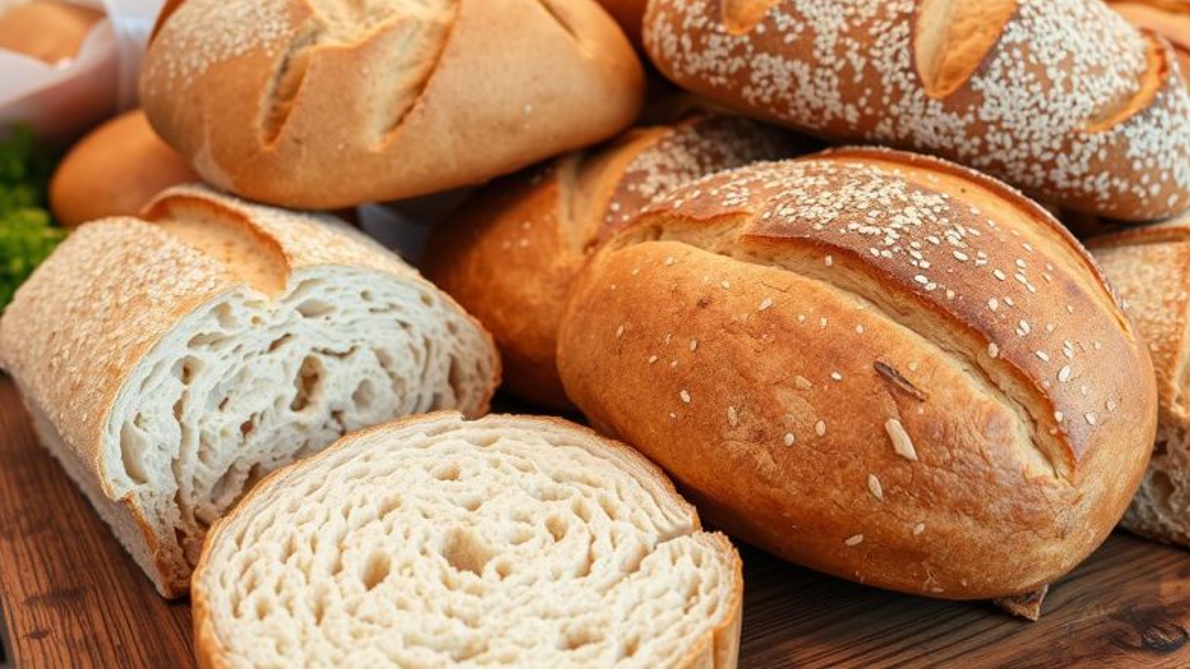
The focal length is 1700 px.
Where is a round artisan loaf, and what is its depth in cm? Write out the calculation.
Pixel: (871, 370)
Endpoints: (578, 282), (1148, 459)
Size in pixels = sqrt((1148 - 578)**2 + (459 - 282)**2) = 597 px
Real size ~ 22.3 cm
Distance from the camera = focal length * real size / size in pixels = 1700 * 22.3 / 597 = 63.5 cm
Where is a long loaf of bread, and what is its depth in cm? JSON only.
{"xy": [933, 58], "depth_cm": 74.0}
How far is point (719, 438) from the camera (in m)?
0.637
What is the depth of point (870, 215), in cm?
66.0
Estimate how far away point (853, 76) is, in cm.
73.2
